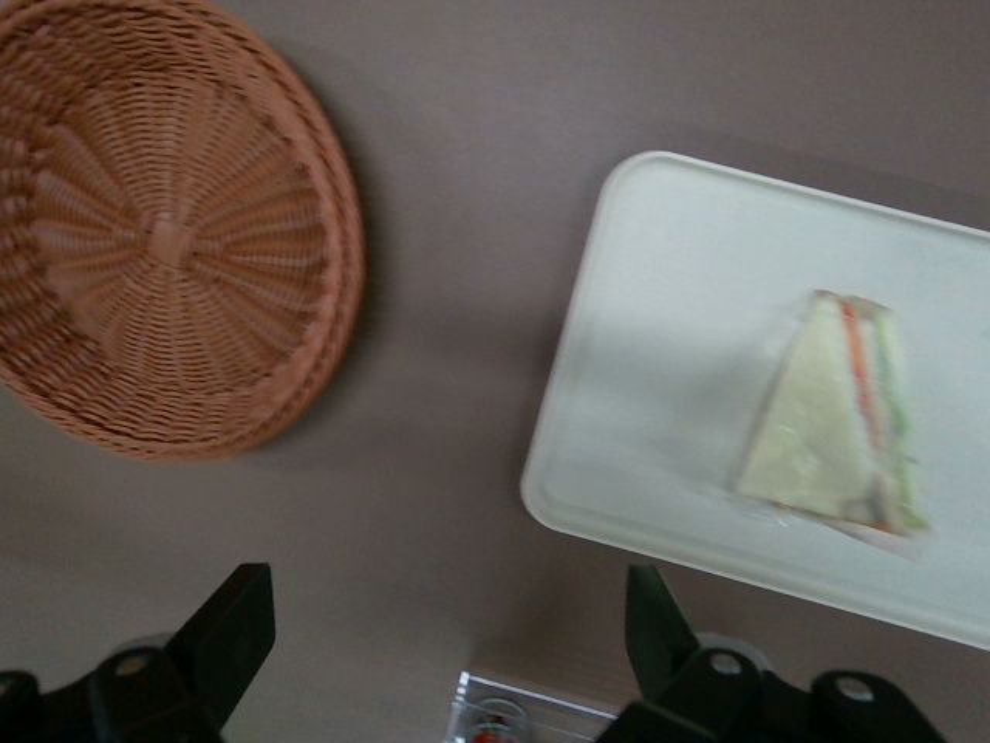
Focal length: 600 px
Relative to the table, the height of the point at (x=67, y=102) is 1.6 centimetres.
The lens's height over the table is 40.6 centimetres.
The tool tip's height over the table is 26.5 centimetres.
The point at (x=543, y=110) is 0.0 centimetres above the table.
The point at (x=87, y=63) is 2.6 centimetres above the table.
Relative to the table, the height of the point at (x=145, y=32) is 3.7 centimetres.
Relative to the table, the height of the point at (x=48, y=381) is 4.5 centimetres.
